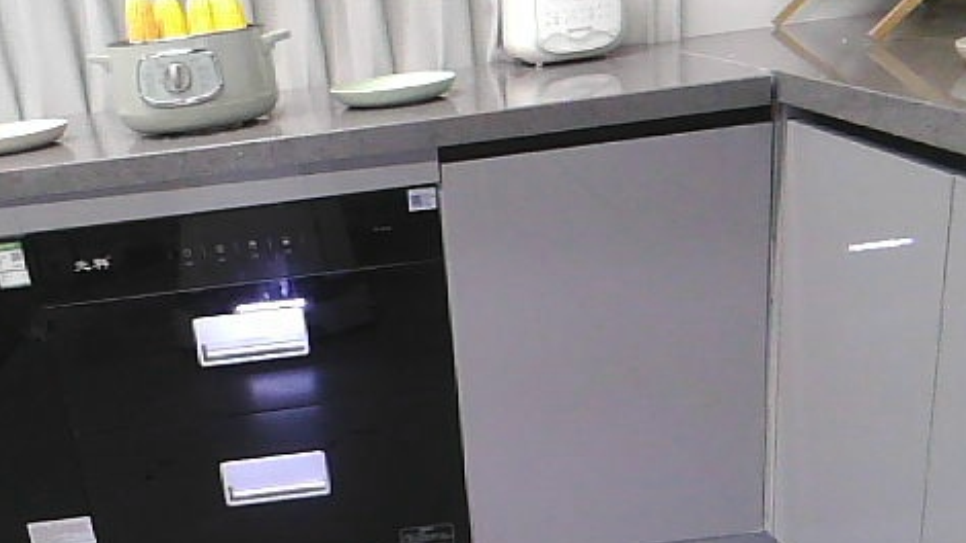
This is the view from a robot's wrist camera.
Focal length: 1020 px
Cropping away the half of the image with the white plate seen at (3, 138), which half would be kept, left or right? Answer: right
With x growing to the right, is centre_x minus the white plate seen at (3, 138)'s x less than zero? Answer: no
